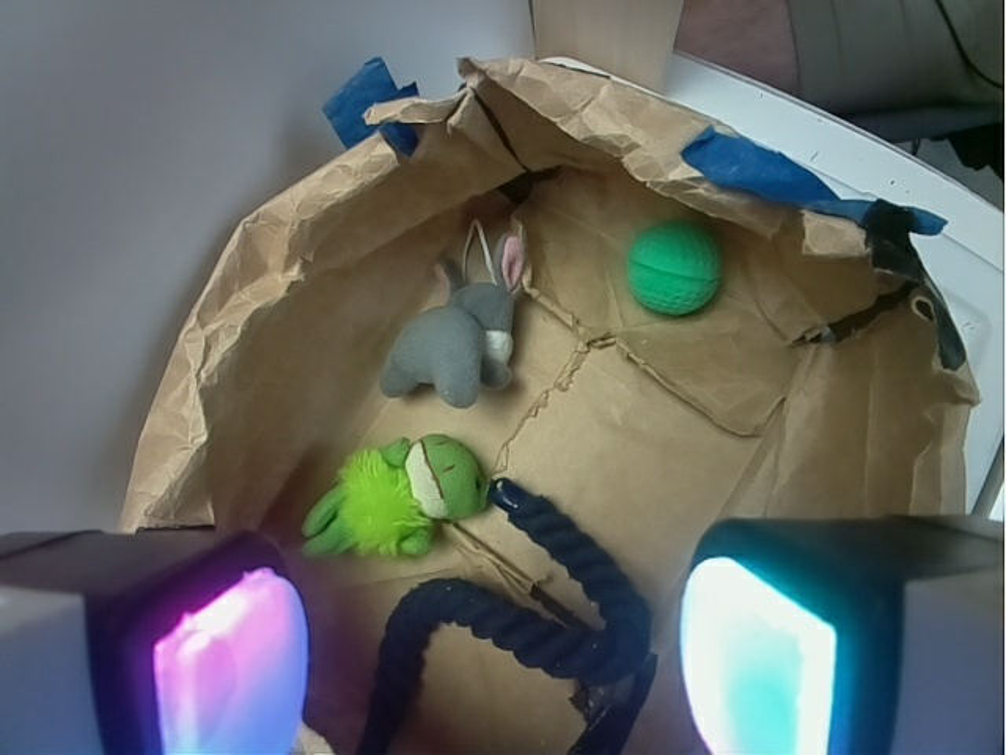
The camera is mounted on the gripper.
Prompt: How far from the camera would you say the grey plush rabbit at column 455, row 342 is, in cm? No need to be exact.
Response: ~21 centimeters.

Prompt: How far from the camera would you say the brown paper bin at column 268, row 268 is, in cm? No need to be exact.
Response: ~19 centimeters.

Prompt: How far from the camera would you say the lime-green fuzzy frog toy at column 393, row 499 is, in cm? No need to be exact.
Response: ~21 centimeters.

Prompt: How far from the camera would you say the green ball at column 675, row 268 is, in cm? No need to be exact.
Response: ~21 centimeters.

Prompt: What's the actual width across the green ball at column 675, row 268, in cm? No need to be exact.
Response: ~4 centimeters.

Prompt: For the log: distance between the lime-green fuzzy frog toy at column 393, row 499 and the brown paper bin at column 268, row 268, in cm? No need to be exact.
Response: ~10 centimeters.

